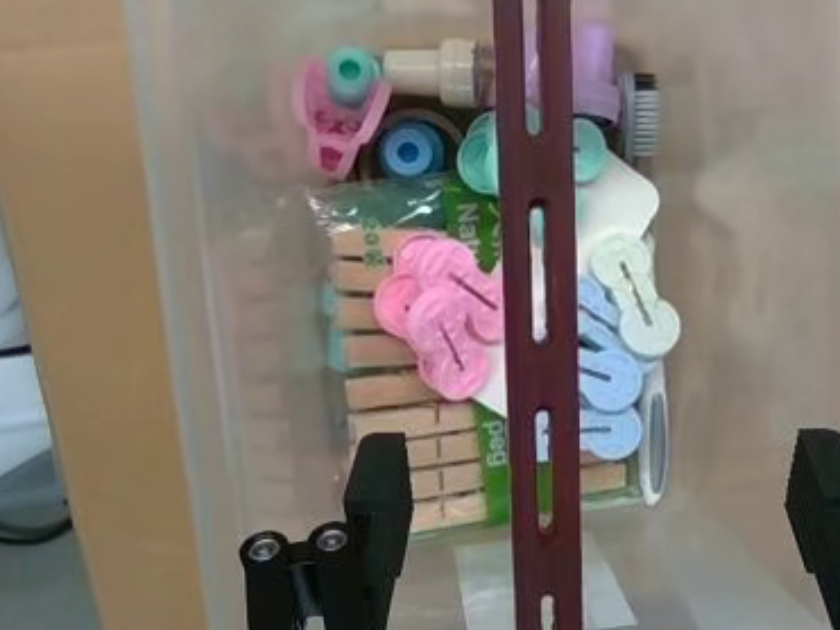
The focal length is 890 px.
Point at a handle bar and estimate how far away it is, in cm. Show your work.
Position in the image: (540, 164)
Endpoints: (504, 242), (574, 239)
Size in pixels = sqrt((574 - 504)^2 + (242 - 239)^2) = 70 px
Real size ≈ 1.6 cm
Distance = focal length * real size / size in pixels = 890 * 1.6 / 70 = 20.3 cm
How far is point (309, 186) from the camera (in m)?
0.334
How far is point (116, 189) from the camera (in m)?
0.363
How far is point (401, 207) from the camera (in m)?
0.341
